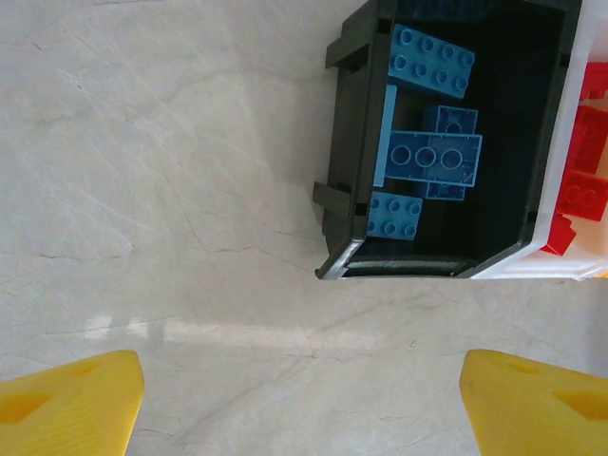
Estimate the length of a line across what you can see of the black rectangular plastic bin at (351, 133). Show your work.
Actual size ≈ 13.0 cm
Edge pixels: (332, 140), (551, 140)
Apparent size = 551 − 332 = 219 px
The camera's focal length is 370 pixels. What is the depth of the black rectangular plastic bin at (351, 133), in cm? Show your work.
Distance = focal length × actual size ÷ apparent size = 370 × 13.0 ÷ 219 = 22.0 cm
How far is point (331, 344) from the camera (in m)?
0.299
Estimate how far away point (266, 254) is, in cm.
26.9
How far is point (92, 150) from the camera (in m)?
0.228
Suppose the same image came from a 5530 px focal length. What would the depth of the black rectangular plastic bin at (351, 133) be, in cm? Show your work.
Distance = focal length × actual size ÷ apparent size = 5530 × 13.0 ÷ 219 = 328.3 cm
